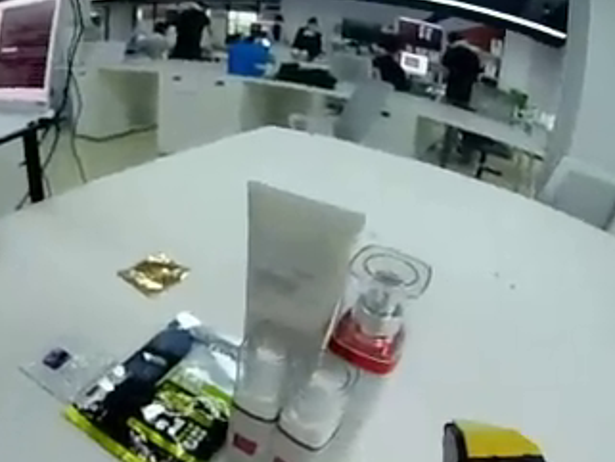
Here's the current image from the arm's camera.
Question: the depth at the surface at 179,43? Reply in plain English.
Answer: From the viewpoint of this photo, the surface at 179,43 is 405.2 centimetres away.

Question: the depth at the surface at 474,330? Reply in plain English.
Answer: From the viewpoint of this photo, the surface at 474,330 is 43.9 centimetres away.

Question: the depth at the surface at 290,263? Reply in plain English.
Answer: From the viewpoint of this photo, the surface at 290,263 is 20.2 centimetres away.

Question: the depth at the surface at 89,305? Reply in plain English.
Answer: From the viewpoint of this photo, the surface at 89,305 is 36.5 centimetres away.

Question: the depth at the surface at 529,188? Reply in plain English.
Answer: From the viewpoint of this photo, the surface at 529,188 is 285.3 centimetres away.

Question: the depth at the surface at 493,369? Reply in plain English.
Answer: From the viewpoint of this photo, the surface at 493,369 is 38.2 centimetres away.

